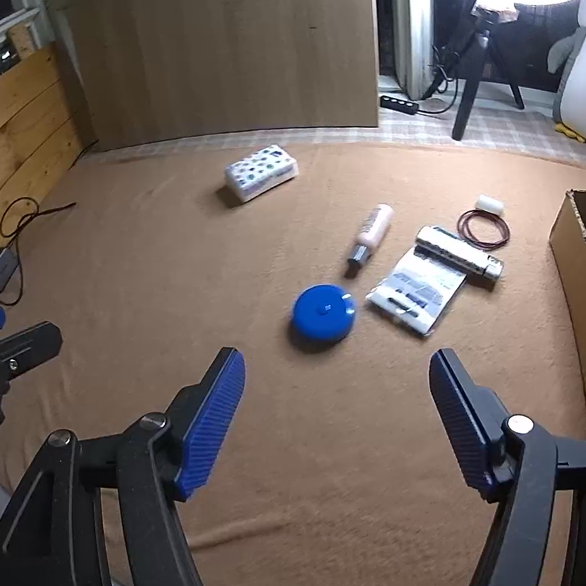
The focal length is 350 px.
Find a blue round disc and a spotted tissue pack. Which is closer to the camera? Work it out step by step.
Blue round disc: pixel (324, 313), depth ≈ 27.0 cm
Spotted tissue pack: pixel (262, 171), depth ≈ 38.1 cm
Depths: 27.0 < 38.1
Closer: blue round disc
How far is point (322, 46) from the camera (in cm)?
40.6
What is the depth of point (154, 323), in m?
0.295
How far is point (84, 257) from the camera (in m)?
0.368
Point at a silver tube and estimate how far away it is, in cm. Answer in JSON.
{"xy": [458, 249], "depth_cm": 29.2}
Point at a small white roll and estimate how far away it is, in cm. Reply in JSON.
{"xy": [489, 204], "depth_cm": 33.1}
